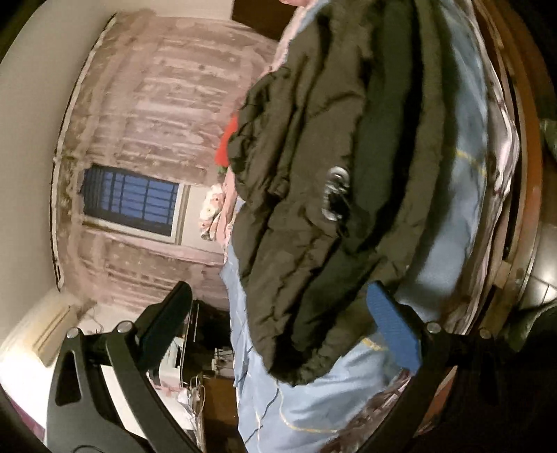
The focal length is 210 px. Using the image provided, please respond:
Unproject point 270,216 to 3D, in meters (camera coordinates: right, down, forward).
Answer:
(-0.014, -0.009, 0.377)

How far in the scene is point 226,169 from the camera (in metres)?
1.68

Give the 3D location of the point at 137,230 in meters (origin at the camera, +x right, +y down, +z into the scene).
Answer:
(-1.399, 0.090, 1.787)

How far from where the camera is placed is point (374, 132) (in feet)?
0.44

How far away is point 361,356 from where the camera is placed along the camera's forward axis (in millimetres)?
137

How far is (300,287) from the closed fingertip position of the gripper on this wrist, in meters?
0.04

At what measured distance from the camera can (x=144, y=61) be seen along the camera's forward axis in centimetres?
128.7

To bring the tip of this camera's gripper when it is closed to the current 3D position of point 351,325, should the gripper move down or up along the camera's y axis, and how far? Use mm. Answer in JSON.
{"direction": "down", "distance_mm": 43}

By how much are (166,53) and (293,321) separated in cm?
229.3

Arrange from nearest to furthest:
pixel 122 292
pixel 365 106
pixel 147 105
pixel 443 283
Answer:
pixel 443 283 < pixel 365 106 < pixel 147 105 < pixel 122 292

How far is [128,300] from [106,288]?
0.29 metres

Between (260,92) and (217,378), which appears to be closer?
(260,92)

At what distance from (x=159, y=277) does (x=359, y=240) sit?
78.58 inches

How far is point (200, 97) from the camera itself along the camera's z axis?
5.090 feet

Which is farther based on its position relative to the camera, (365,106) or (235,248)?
(235,248)

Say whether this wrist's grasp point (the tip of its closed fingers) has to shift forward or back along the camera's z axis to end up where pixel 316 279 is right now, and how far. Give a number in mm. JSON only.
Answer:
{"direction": "forward", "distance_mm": 27}

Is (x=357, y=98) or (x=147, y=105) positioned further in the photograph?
(x=147, y=105)

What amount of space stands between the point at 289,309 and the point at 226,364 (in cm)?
151.9

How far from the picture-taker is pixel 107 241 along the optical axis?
1.53 metres

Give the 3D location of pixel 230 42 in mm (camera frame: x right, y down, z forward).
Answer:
(-455, -1685, 1459)

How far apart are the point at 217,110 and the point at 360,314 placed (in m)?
1.90

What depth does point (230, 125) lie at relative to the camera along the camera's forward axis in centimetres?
161.4

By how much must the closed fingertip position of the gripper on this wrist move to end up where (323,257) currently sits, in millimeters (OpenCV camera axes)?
(35, -6, 33)

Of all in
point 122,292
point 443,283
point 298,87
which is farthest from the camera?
point 122,292

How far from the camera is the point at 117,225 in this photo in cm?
170.7

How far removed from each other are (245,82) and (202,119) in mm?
516

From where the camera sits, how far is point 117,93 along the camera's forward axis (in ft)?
4.21
